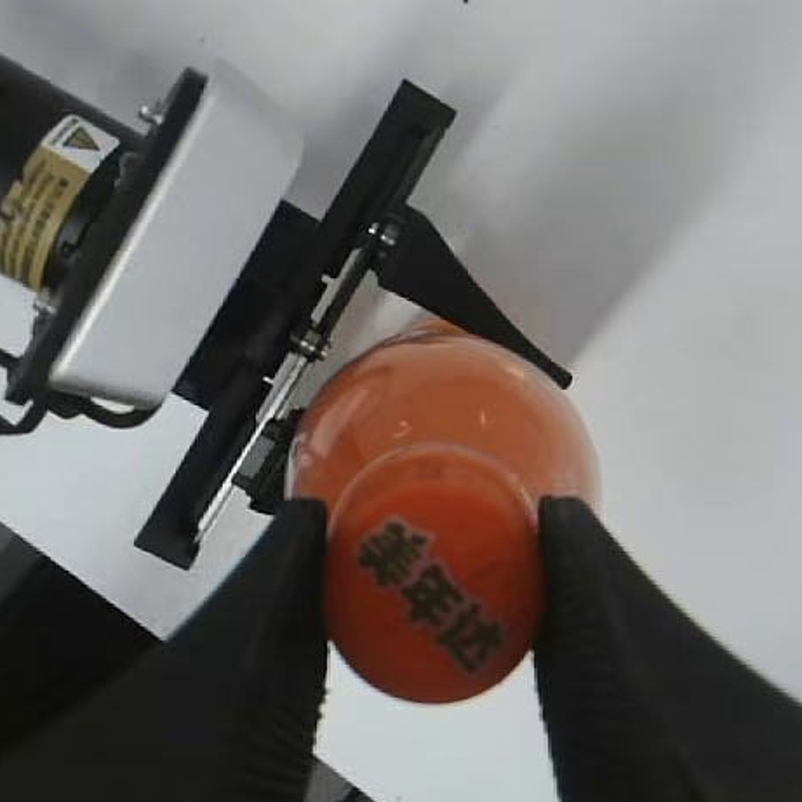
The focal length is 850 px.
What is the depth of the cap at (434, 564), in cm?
10.9
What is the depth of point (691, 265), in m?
0.329
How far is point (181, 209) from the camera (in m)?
0.168
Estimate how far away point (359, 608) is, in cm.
10.7
